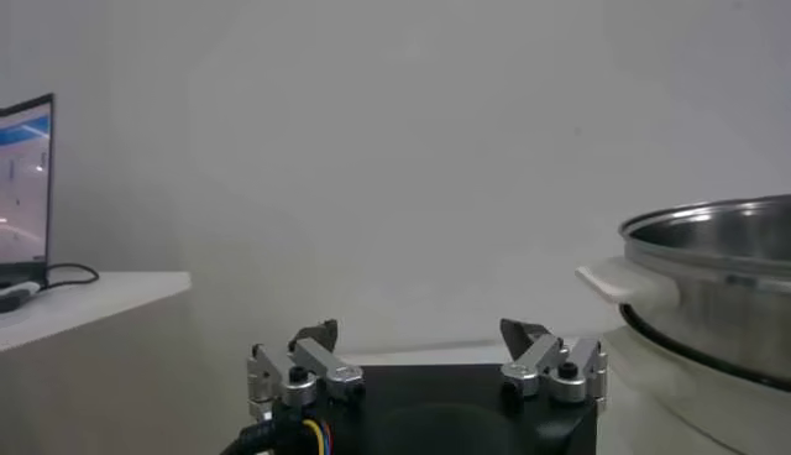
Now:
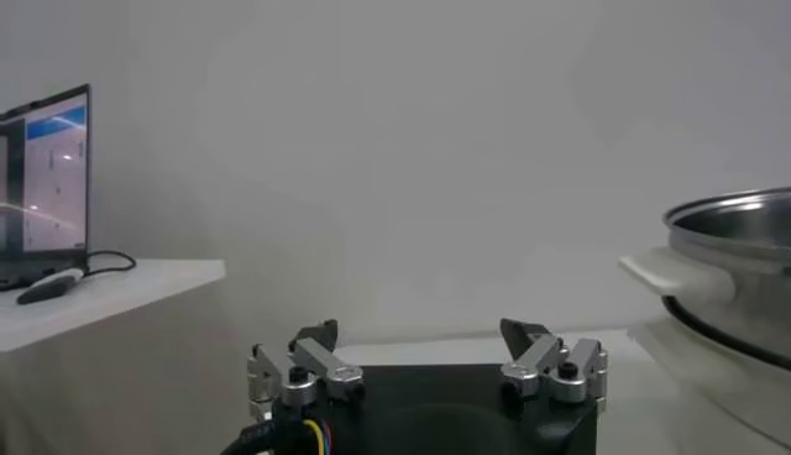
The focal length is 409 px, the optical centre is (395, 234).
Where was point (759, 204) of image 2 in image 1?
[708, 216]
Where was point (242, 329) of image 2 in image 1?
[213, 342]
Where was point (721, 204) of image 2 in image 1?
[673, 216]
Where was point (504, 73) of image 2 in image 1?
[474, 88]
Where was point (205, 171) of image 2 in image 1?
[176, 181]
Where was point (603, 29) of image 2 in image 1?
[567, 47]
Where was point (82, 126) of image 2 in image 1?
[46, 136]
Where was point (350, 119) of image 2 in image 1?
[323, 131]
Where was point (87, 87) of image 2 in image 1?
[51, 96]
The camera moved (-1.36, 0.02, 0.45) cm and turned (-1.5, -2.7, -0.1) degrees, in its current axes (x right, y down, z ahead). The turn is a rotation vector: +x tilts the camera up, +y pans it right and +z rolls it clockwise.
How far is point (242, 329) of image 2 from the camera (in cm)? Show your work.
In image 1: (213, 342)
Lens distortion: small
With the camera's turn undone = (213, 342) rotated by (1.5, 2.7, 0.1) degrees = (237, 328)
Disparity in x = 237 - 242 = -5 px, too small to triangulate
Estimated depth ≈ 77.5 cm
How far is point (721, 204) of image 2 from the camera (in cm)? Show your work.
In image 1: (673, 216)
Lens distortion: small
With the camera's turn undone = (673, 216) rotated by (1.5, 2.7, 0.1) degrees = (703, 205)
Disparity in x = 703 - 721 = -18 px
Pixels from centre = 703 - 395 = 308 px
Depth = (focal length × move right - pixels from centre × move ahead) / disparity = (409 × (-1.36) - 308 × 0.45) / (-18) = (-556.24 - 138.6) / (-18) = -694.84 / (-18) = 38.6 cm
